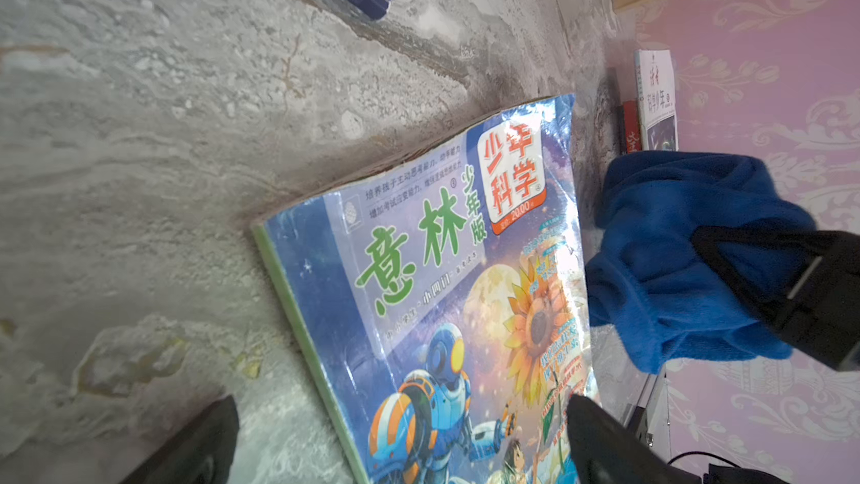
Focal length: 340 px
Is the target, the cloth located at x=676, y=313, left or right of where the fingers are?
right

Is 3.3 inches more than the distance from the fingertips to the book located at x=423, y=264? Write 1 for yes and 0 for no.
1

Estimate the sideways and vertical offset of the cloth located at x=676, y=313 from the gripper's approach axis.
right by 7.9 inches and down by 3.2 inches

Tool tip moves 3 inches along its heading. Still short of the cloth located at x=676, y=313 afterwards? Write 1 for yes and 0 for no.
1

